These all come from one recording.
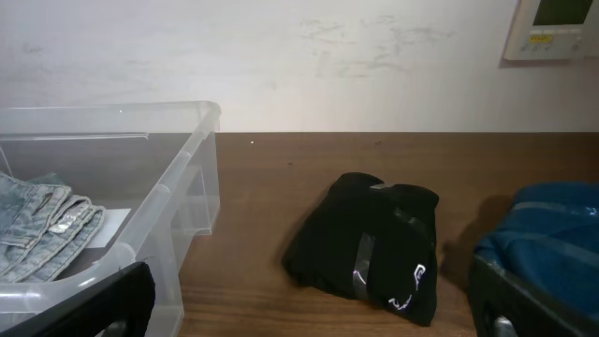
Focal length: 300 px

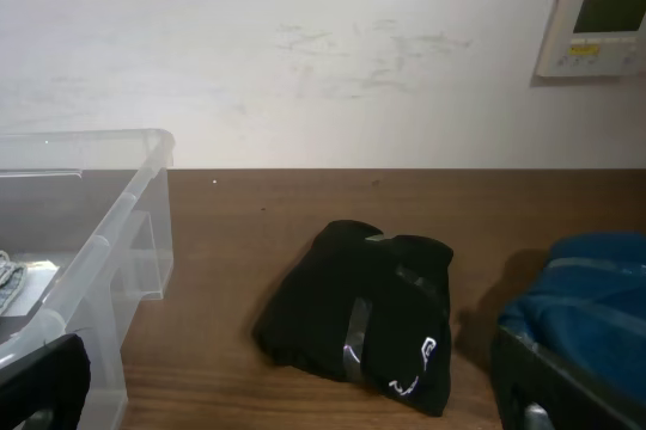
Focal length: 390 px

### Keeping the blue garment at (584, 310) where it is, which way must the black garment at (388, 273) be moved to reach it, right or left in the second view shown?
Right

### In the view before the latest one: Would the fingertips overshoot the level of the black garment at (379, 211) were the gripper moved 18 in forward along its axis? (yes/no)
Yes

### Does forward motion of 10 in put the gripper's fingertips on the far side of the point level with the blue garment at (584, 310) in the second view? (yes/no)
Yes

